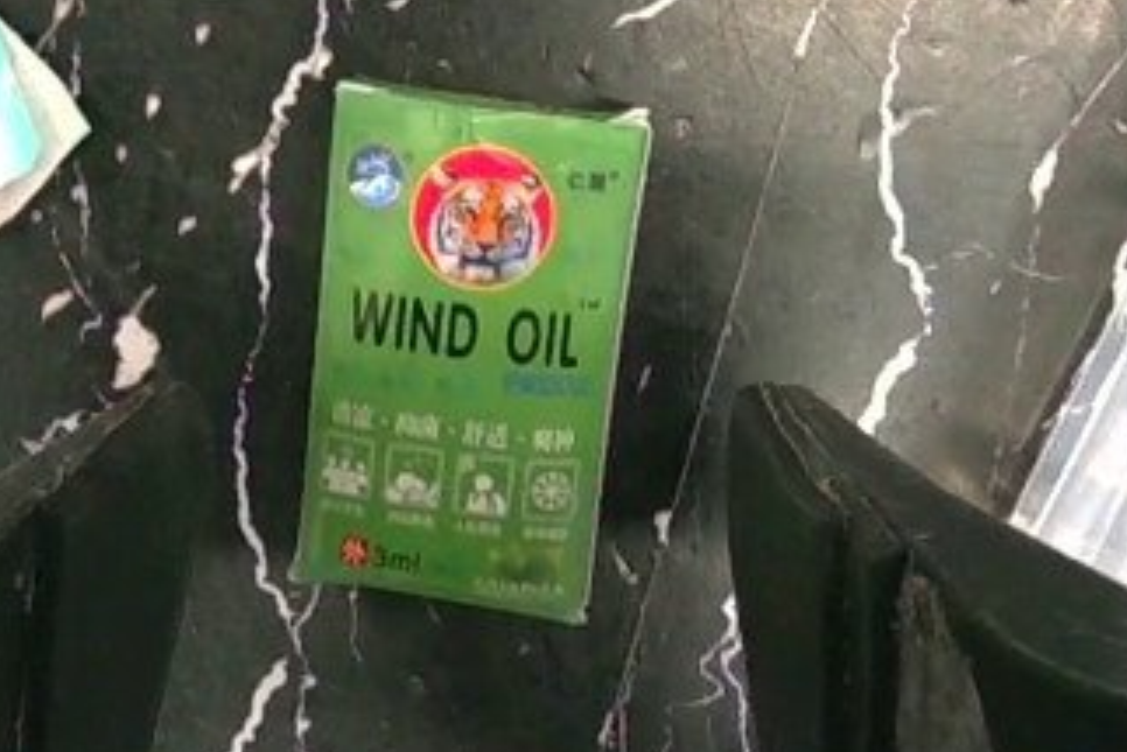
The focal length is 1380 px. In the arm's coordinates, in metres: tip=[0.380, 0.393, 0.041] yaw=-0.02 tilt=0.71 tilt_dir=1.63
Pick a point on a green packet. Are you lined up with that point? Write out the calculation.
Green packet: pixel (477, 215)
Going straight down, the gripper lands at: (463, 409)
Error right in the picture ~ 0.003 m
Error up in the picture ~ 0.021 m
Picture right, in the arm's axes = (cos(yaw), sin(yaw)) = (cos(-0.02), sin(-0.02)) = (1.000, -0.020)
Picture up, in the arm's axes = (-sin(yaw), cos(yaw)) = (0.020, 1.000)
Move = error right * picture right + error up * picture up = 0.003 * (1.000, -0.020) + 0.021 * (0.020, 1.000) = (0.003, 0.021) m
Target = tip + move = (0.380, 0.393) + (0.003, 0.021) = (0.383, 0.414) m
Distance to move = sqrt(0.003**2 + 0.021**2) = 0.021 m
Lined up (within 0.02 m)? 0.021 >= 0.02, so no
